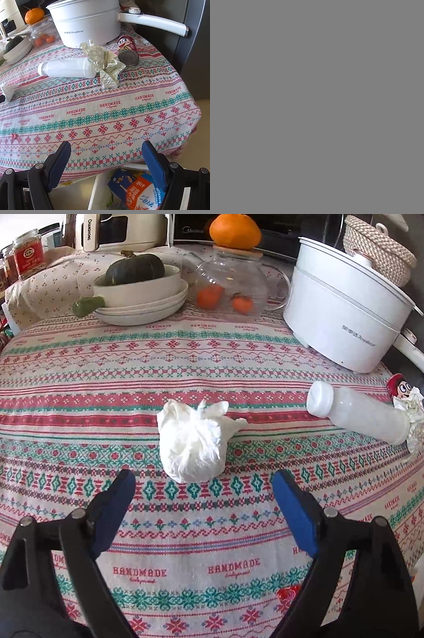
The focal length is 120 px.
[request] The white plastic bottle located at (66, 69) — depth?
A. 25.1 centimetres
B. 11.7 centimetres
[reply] A
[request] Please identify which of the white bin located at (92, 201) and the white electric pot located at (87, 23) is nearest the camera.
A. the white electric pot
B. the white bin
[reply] B
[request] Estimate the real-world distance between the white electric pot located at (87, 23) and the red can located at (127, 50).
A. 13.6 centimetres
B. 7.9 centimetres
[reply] A
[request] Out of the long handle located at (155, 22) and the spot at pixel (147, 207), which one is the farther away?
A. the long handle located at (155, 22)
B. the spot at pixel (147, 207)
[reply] A
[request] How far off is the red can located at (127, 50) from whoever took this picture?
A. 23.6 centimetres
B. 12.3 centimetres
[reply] A
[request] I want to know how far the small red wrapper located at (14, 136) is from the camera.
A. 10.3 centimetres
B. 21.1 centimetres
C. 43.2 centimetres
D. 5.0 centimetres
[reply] B
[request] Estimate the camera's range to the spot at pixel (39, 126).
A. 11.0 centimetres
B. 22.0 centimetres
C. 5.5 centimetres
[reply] B
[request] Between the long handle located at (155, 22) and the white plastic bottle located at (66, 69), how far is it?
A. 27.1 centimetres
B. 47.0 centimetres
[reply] A
